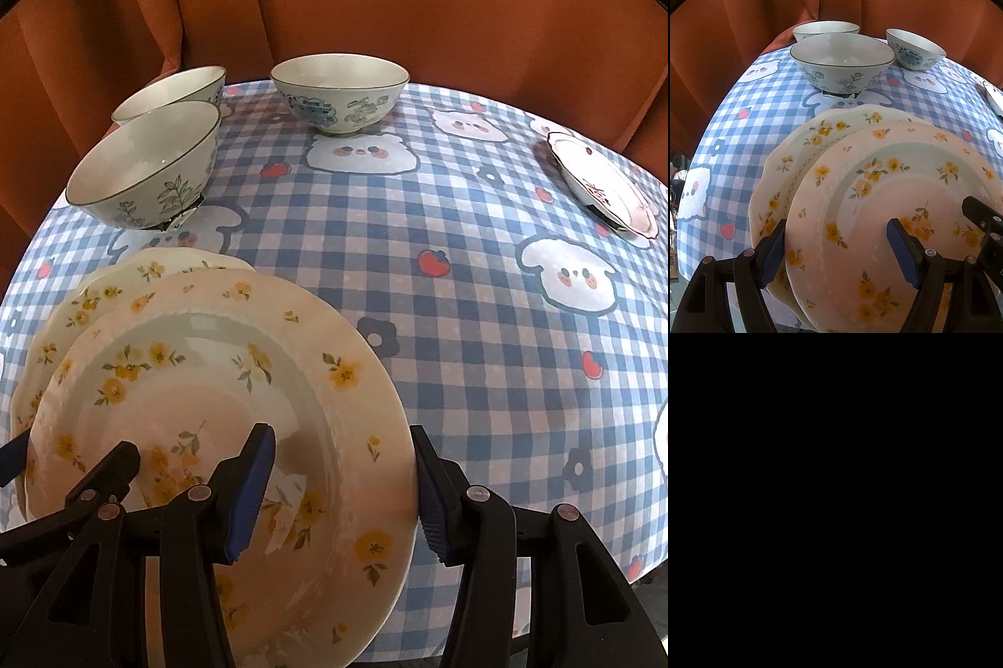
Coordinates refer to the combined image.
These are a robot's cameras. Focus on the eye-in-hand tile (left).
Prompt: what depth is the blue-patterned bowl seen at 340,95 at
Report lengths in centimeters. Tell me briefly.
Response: In this image, the depth of the blue-patterned bowl seen at 340,95 is roughly 19.6 cm.

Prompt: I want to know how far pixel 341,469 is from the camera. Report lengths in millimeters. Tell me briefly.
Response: Along the camera's viewing axis, pixel 341,469 is 99 mm out.

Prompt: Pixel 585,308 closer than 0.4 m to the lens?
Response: yes

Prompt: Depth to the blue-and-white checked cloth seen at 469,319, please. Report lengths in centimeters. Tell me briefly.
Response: The depth of the blue-and-white checked cloth seen at 469,319 is 18.8 cm.

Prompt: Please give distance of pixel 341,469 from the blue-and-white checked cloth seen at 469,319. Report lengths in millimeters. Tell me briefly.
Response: The 3D distance between pixel 341,469 and the blue-and-white checked cloth seen at 469,319 comes to 133 mm.

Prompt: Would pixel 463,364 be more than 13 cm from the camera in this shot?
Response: yes

